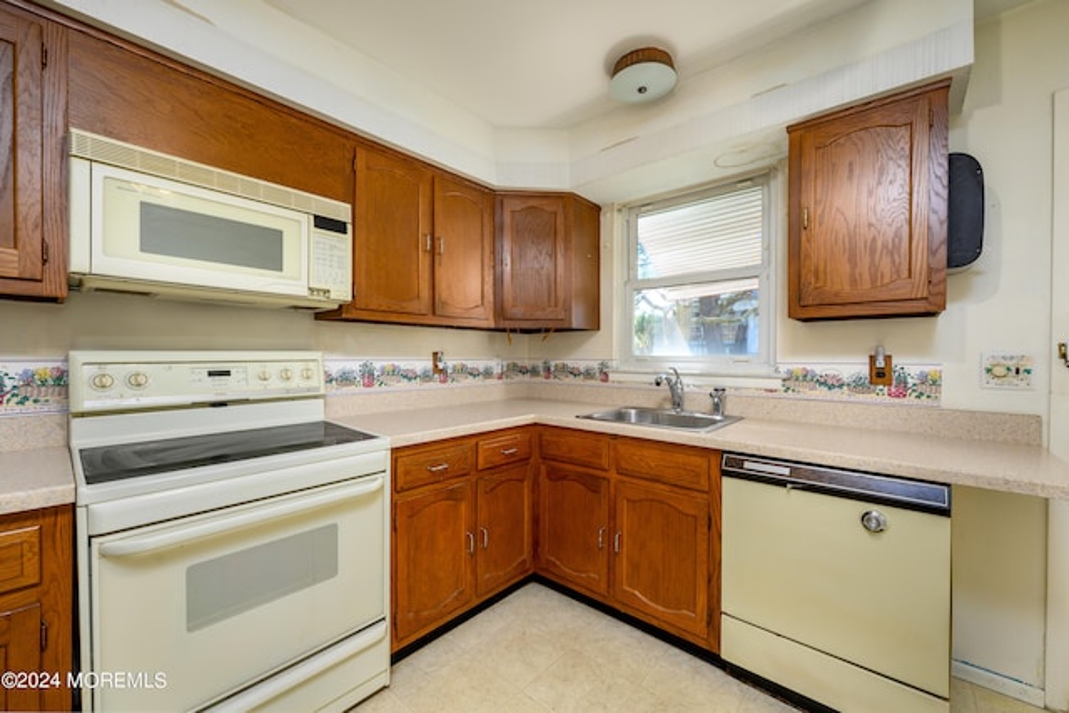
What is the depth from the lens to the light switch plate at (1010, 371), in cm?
154.2
